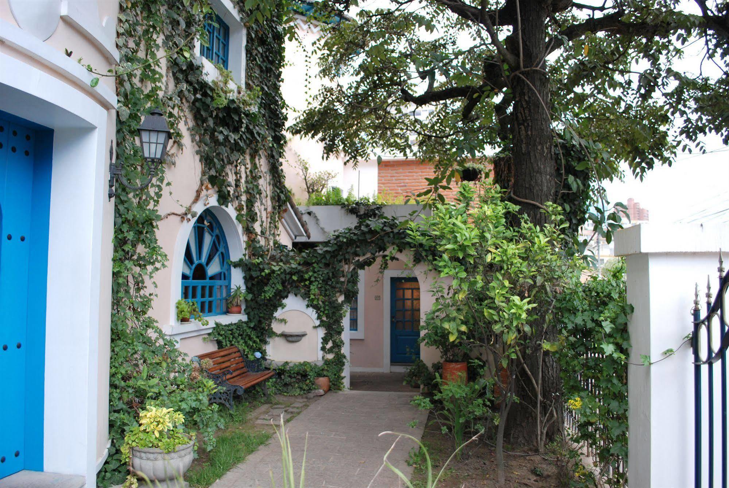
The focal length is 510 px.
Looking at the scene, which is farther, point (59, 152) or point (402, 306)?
point (402, 306)

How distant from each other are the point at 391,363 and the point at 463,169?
758cm

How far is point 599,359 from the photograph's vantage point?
3.65 m

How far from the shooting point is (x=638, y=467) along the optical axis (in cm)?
306

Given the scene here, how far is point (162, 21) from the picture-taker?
5430mm

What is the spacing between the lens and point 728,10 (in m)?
5.79

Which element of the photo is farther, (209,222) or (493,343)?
(209,222)

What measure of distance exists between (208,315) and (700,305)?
20.2 ft

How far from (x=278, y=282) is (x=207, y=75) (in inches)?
129

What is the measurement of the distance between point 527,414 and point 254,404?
12.7ft

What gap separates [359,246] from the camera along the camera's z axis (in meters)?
8.39

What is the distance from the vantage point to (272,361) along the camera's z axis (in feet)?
27.3

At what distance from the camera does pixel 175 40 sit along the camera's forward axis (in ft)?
19.4

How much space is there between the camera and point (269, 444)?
5.42 metres

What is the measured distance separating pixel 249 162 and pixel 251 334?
2.69 metres

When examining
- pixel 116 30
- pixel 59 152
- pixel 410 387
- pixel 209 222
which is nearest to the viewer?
pixel 59 152

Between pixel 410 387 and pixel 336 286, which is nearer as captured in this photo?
pixel 336 286

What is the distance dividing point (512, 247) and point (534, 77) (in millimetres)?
2555

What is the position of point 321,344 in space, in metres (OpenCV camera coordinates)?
(-0.70, 1.65, 8.42)

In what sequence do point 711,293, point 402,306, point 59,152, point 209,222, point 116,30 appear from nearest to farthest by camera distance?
point 711,293
point 59,152
point 116,30
point 209,222
point 402,306

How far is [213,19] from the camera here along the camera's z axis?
24.2 ft

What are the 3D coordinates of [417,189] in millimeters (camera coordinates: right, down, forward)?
(1446, -1481, 14023)

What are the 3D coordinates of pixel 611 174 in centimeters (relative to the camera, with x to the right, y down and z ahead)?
(341, -95, 708)
